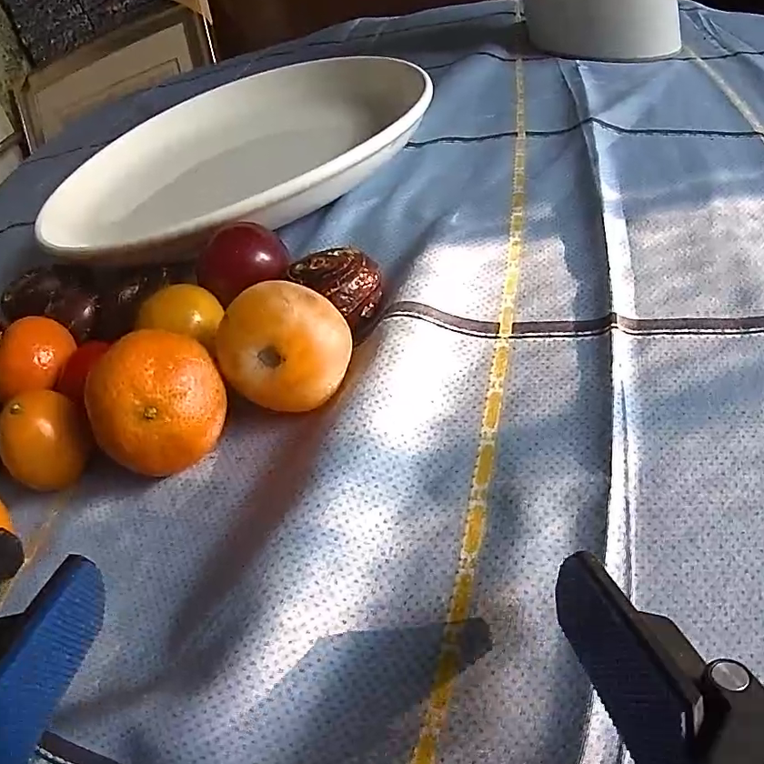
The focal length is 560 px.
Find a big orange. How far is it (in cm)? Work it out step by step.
Pixel: (154, 394)
Opposite edges: (124, 336), (186, 467)
Size in pixels = √((186 − 124)² + (467 − 336)²) = 145 px
Actual size ≈ 4.5 cm
Distance = focal length × actual size / size in pixels = 560 × 4.5 / 145 = 17.4 cm
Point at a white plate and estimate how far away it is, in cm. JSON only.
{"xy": [265, 147], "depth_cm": 34.2}
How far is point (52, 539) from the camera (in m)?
0.179
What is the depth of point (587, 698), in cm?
10.1
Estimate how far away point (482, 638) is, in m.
0.118
